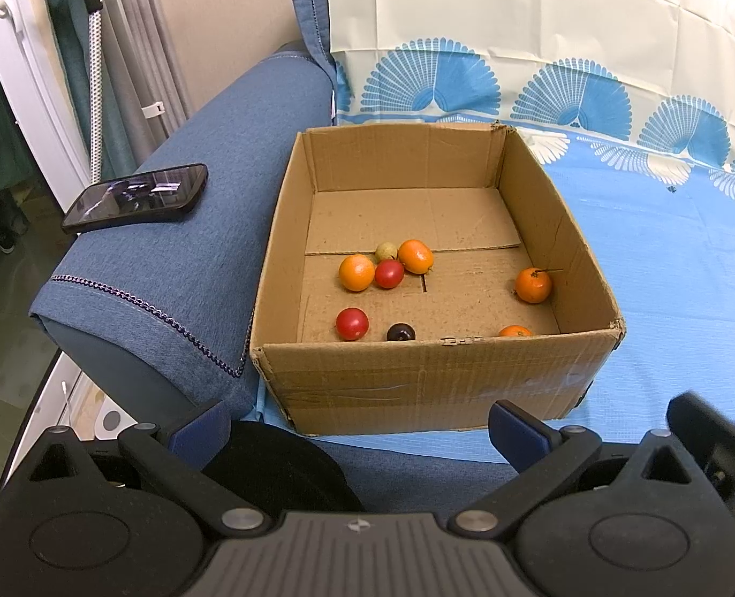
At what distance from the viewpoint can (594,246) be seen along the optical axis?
0.496 meters

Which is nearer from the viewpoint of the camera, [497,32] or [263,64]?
[497,32]

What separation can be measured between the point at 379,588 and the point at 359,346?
217 mm

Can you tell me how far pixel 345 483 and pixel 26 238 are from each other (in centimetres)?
129.6

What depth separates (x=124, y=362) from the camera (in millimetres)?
271

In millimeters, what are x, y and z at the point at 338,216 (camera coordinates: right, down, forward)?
(-38, -107, 514)

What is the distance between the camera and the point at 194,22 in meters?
0.793

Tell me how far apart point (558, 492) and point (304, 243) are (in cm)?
43.6

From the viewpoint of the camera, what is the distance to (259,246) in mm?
406

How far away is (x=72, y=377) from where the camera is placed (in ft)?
2.875

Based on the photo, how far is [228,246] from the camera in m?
0.360

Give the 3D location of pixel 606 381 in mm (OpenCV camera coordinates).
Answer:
(253, 86, 360)

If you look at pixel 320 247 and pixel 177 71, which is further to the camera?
pixel 177 71

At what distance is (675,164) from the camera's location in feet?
2.040

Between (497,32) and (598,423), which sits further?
(497,32)

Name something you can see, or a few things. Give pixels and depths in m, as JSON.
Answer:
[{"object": "open cardboard box", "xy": [427, 377], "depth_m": 0.287}, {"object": "orange", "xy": [532, 285], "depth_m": 0.384}, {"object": "black phone", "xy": [137, 197], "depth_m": 0.333}, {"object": "blue armrest", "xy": [170, 270], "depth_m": 0.304}]

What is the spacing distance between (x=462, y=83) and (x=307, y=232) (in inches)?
17.90

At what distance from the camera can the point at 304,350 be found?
263mm
